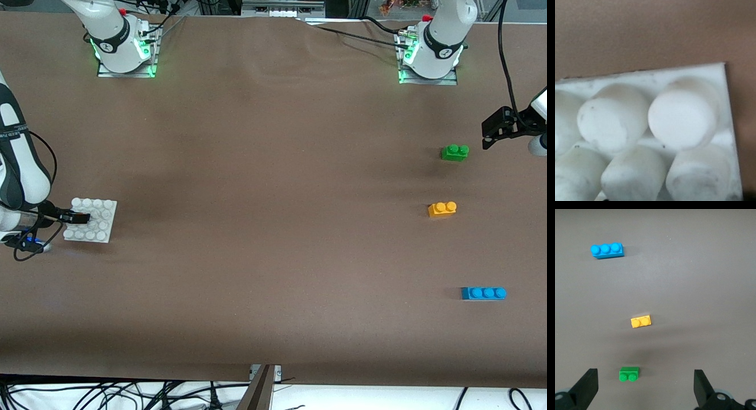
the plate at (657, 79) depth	0.13 m
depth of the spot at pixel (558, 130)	0.13 m
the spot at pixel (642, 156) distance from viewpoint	0.13 m
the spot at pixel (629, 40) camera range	0.13 m
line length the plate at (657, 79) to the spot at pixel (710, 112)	0.03 m
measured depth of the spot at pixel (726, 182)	0.12 m
